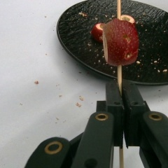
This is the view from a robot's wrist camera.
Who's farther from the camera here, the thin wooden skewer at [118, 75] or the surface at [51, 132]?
surface at [51, 132]
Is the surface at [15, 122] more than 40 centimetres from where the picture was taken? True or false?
false
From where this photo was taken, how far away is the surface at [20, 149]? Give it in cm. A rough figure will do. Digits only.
13
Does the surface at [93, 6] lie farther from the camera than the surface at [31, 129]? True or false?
true
